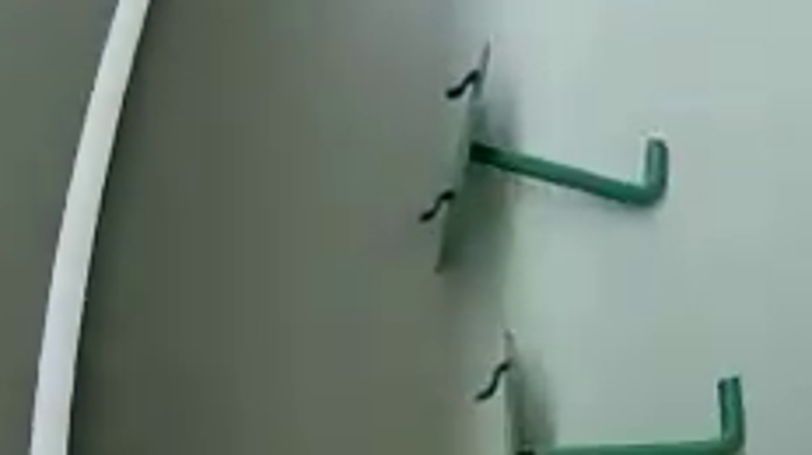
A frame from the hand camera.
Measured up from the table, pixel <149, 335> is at 0.0 inches.
